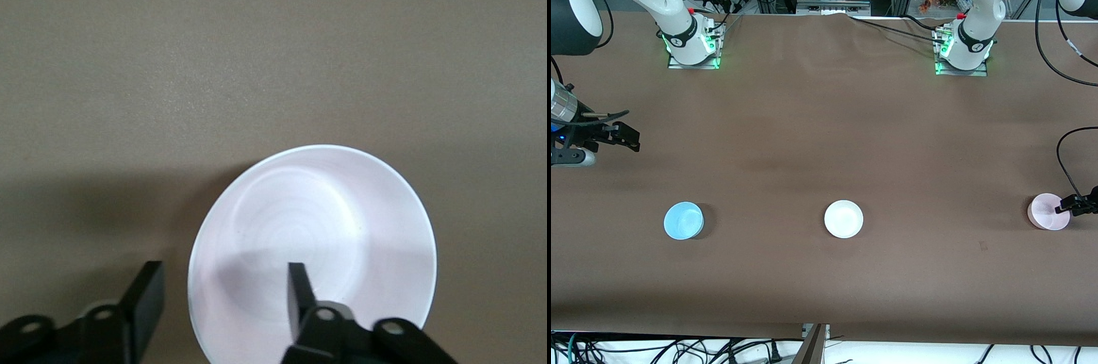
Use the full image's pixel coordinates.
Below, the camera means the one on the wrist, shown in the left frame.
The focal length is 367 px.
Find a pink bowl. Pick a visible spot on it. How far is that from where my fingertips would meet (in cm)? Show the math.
Where the fingertips would meet: at (225, 280), depth ≈ 16.4 cm
Pink bowl: at (320, 221), depth ≈ 20.2 cm
Ahead = object depth - fingertip depth = 20.2 - 16.4 = 3.8 cm
Right of the fingertips ≈ 5.1 cm
Down from the fingertips ≈ -1.8 cm
Total distance = √(ahead² + right² + down²) = √(3.8² + 5.1² + (-1.8)²) = 6.6 cm
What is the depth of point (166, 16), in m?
0.19
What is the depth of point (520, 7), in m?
0.23
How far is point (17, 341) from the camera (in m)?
0.10
